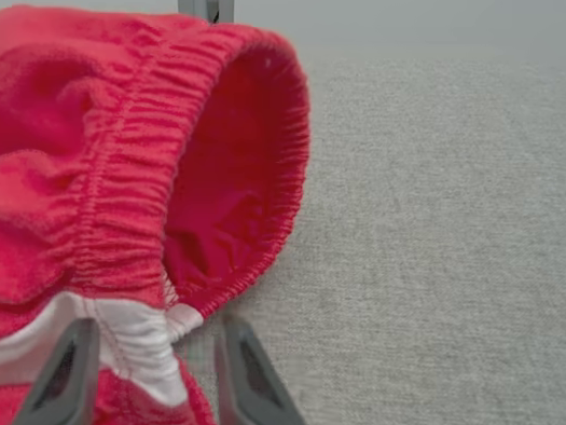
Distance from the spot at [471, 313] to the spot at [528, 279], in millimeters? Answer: 28 millimeters.
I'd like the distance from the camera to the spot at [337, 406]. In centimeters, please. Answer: 14.6 centimeters.
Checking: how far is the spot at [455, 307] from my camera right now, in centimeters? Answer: 18.1 centimeters.
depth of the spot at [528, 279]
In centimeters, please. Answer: 19.5 centimeters.
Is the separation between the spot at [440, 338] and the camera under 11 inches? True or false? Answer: True.
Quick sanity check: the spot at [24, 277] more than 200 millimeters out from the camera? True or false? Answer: False.
